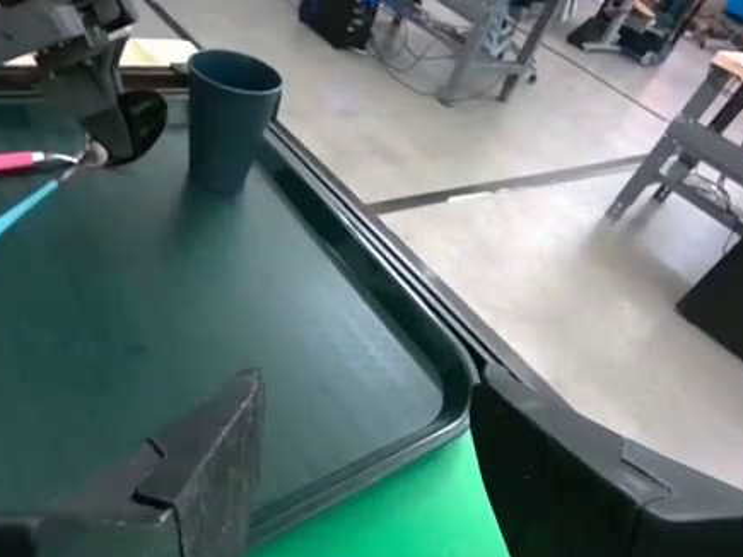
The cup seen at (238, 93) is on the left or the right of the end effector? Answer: Left.
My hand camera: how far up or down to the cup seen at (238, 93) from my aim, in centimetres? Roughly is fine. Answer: Up: 6 cm.
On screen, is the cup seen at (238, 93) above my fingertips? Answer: Yes.
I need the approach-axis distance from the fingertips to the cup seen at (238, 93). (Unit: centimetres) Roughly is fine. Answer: 39 cm.
